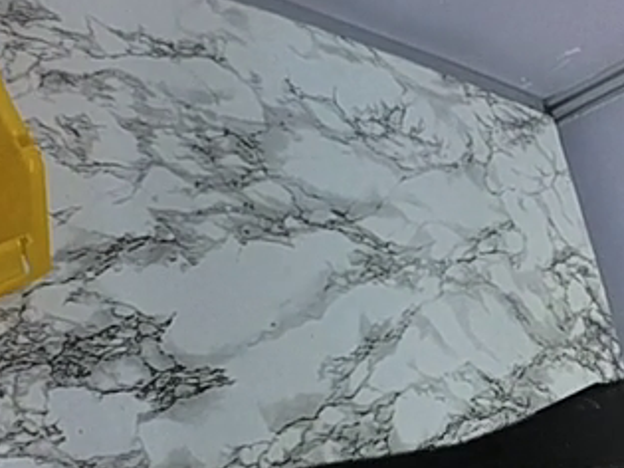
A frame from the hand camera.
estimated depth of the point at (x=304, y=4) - 61.9 centimetres
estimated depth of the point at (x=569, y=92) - 88.1 centimetres
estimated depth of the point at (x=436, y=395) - 54.1 centimetres
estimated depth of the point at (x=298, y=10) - 60.8 centimetres
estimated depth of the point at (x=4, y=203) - 34.1 centimetres
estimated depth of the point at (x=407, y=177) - 61.9 centimetres
